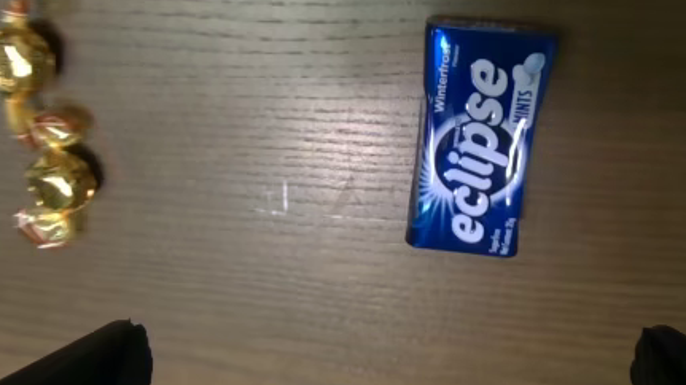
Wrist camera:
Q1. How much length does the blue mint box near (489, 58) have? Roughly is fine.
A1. approximately 3 inches

